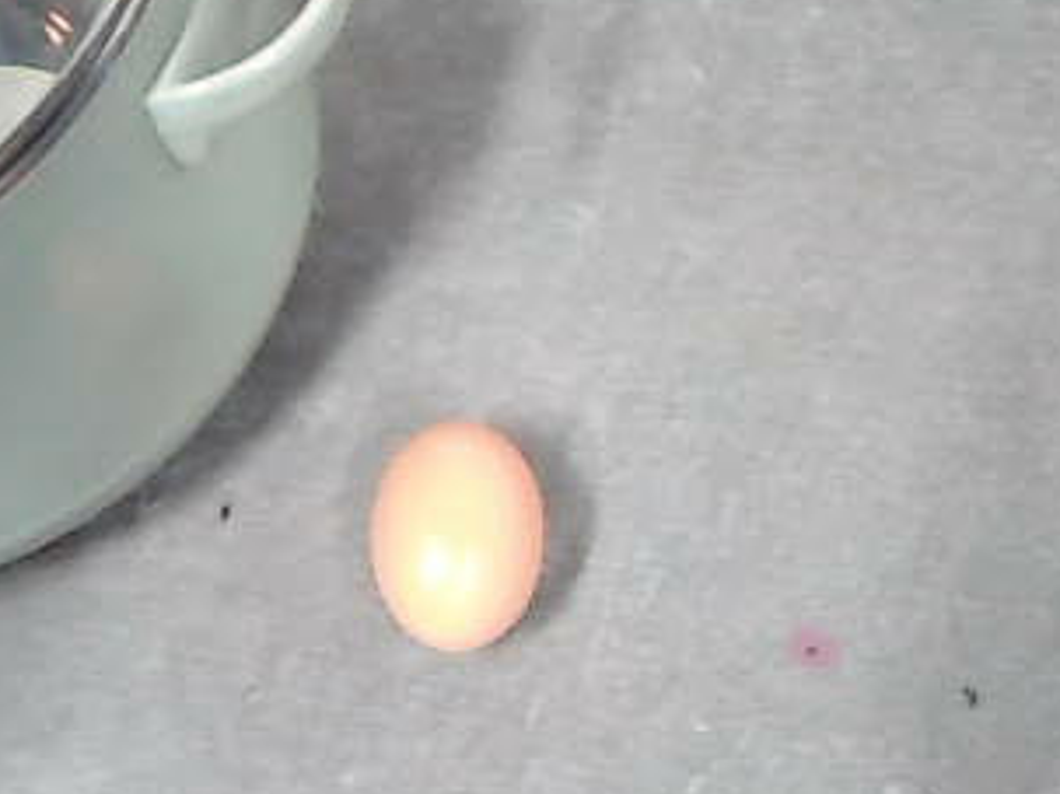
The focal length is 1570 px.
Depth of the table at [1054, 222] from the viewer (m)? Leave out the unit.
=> 0.409
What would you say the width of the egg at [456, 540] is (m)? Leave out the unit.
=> 0.043
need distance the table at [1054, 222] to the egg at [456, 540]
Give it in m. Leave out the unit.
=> 0.181
